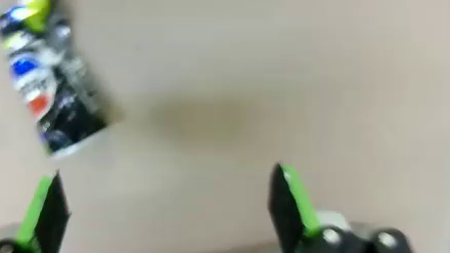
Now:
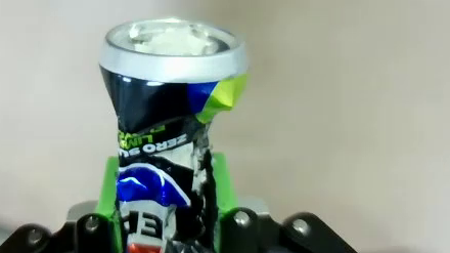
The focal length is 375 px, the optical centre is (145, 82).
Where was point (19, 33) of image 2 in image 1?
out of view
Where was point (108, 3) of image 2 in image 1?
hidden
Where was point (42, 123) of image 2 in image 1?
out of view
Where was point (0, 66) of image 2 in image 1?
out of view
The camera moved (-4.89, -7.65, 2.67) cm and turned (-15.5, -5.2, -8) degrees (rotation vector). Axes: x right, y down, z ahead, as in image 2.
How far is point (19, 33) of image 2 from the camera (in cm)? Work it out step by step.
Match in image 1: out of view, so can't triangulate
Estimated depth ≈ 26.0 cm
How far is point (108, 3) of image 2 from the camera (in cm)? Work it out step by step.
Match in image 1: hidden, so can't triangulate
Estimated depth ≈ 24.0 cm
